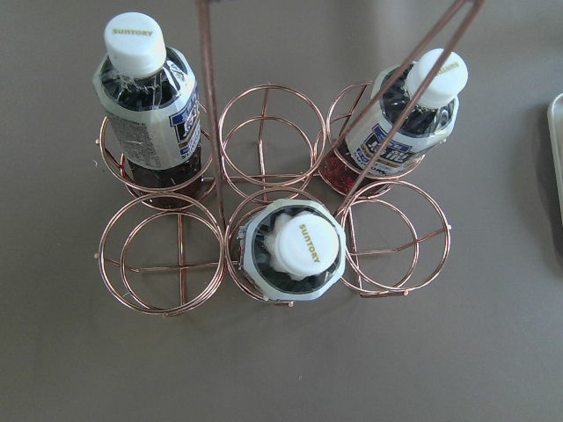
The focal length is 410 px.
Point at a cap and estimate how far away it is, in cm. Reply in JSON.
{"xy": [134, 39], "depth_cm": 21.6}
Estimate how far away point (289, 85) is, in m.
0.463
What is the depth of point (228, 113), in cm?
44.6
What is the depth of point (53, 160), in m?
0.413
